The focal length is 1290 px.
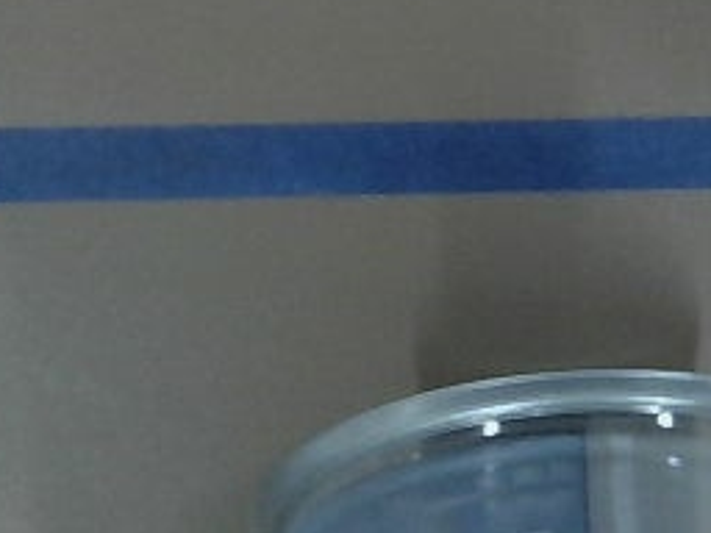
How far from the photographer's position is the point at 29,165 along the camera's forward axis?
17.7 centimetres

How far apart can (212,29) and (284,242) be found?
30 mm

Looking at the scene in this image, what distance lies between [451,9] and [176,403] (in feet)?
0.21

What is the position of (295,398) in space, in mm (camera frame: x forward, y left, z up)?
(181, 8, -18)

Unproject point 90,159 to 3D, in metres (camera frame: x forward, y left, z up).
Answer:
(0.176, 0.035, 0.014)

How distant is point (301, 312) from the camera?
0.586 ft

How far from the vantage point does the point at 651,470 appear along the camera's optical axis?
17.5 centimetres

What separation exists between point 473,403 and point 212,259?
0.133 ft

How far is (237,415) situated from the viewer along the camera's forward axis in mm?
182

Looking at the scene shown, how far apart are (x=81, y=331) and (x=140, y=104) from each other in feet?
0.10

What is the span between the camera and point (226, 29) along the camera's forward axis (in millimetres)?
172

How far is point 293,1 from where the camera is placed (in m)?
0.17

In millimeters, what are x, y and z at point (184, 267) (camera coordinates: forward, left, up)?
(178, 23, 0)

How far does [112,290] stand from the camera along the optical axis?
0.18 metres

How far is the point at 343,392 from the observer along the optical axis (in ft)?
0.59

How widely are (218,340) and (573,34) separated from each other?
0.209 ft

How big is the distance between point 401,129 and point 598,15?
0.03 m

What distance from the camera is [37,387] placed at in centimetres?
18.3
